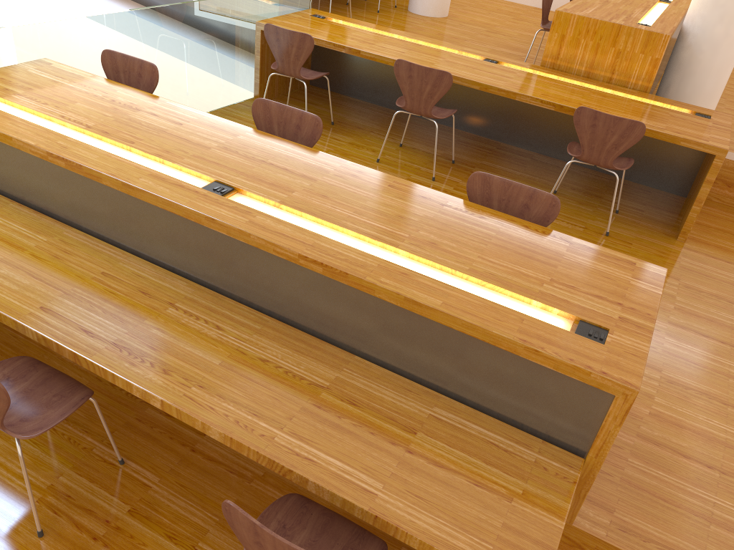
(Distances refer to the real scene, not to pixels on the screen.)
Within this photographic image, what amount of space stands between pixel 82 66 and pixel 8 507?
245 centimetres

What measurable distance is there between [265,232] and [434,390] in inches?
30.7

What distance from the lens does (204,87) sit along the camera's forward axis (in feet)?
14.7

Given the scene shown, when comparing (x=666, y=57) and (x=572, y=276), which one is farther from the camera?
(x=666, y=57)

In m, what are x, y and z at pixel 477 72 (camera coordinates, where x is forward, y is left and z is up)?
(4.15, -0.72, 1.32)

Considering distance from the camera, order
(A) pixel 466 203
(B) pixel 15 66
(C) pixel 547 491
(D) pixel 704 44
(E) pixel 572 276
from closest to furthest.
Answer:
(C) pixel 547 491
(E) pixel 572 276
(A) pixel 466 203
(B) pixel 15 66
(D) pixel 704 44

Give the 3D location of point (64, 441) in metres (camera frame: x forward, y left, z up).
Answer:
(2.46, 1.17, -0.65)

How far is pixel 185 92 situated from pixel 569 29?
2651 mm

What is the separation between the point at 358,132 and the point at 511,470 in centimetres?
328

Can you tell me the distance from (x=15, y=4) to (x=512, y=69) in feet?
37.4

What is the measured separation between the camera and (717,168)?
3.57 meters

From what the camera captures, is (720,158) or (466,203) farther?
(720,158)

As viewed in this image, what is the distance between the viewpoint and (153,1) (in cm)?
597

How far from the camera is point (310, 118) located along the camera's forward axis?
9.55ft

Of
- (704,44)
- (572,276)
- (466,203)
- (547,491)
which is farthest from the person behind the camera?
(704,44)

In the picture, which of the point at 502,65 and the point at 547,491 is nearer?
the point at 547,491

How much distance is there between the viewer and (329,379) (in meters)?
2.06

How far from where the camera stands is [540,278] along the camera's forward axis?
214cm

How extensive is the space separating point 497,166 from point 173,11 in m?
2.36

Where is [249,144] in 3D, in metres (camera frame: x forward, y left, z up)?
(2.76, 0.51, 0.57)

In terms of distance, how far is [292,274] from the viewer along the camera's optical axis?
7.11ft

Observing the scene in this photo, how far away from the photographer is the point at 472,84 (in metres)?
4.01

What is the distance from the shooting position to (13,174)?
8.75ft
